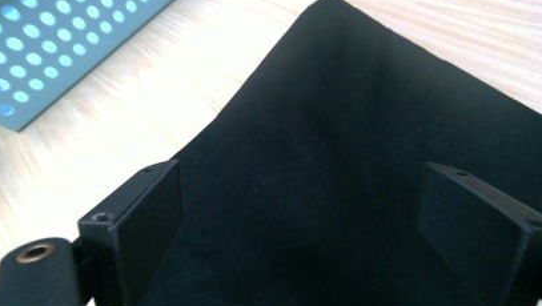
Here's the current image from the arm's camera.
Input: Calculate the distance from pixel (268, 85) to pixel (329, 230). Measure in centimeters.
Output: 10 cm or so.
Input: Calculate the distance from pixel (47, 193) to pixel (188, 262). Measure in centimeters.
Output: 15 cm or so.
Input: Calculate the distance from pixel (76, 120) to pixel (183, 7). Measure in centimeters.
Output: 15 cm or so.
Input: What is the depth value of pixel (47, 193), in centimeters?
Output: About 22 cm from the camera.
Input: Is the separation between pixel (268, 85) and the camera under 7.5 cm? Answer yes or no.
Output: No.
